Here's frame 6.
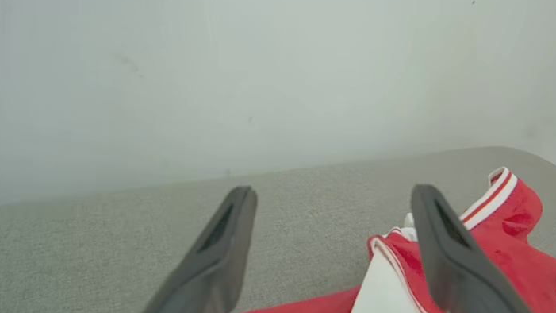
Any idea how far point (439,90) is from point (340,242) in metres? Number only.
0.490

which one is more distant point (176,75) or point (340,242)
point (176,75)

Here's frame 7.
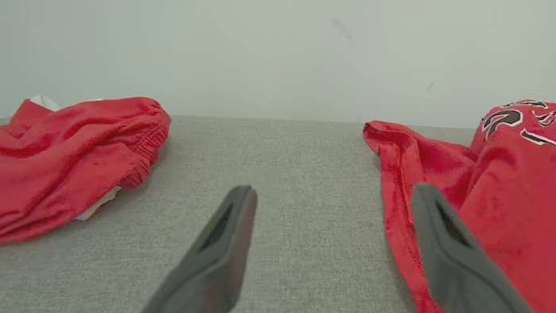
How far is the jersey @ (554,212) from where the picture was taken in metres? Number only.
0.247

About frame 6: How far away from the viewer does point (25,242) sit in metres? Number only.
0.309

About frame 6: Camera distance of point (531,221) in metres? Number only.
0.279

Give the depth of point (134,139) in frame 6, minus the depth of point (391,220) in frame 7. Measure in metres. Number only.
0.260

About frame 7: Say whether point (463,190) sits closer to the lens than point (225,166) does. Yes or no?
Yes

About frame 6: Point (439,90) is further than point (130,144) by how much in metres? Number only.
0.160

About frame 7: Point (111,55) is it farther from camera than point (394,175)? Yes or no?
Yes

